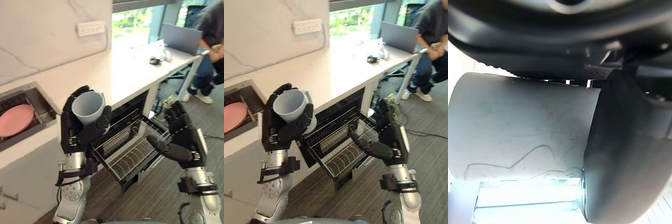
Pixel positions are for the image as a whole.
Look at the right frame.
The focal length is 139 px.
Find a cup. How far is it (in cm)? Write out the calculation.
Location: (521, 135)
Endpoints: (512, 180), (526, 79)
Span in pixels = sqrt((526 - 512)**2 + (180 - 79)**2) = 102 px
Physical span ~ 6.1 cm
Distance from the camera = focal length * physical span / span in pixels = 139 * 6.1 / 102 = 8.3 cm
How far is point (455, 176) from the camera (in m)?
0.073
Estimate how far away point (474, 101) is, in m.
0.076
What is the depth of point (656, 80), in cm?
4.4
